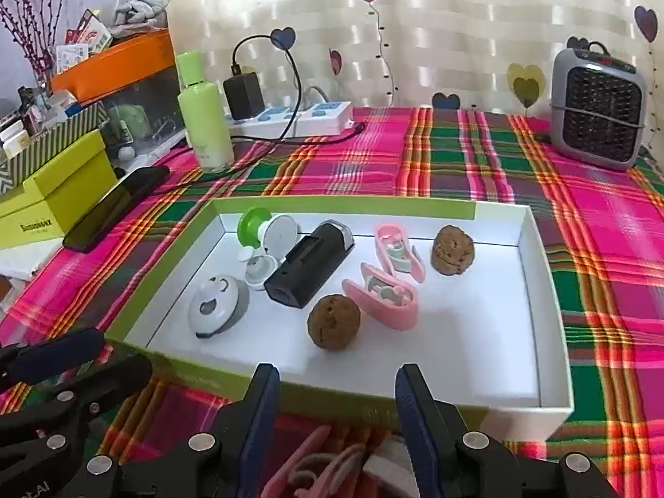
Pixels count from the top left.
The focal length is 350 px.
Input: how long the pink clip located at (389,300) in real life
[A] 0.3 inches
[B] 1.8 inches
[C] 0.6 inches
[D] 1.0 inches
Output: [B]
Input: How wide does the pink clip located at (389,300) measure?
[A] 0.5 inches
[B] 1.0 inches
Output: [B]
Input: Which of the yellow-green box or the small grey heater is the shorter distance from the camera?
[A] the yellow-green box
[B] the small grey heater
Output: [B]
